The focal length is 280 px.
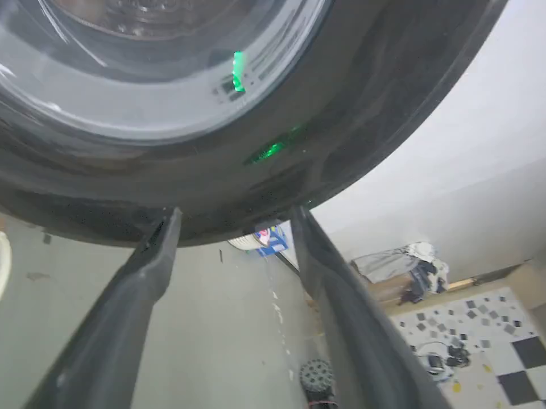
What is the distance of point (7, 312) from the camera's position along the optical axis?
40.9 cm

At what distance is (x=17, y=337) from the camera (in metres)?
0.412

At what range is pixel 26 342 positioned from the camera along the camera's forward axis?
42.2cm

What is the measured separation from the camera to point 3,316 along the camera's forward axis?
1.312ft

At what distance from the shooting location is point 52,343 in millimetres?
459

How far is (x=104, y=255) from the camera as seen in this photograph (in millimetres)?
600
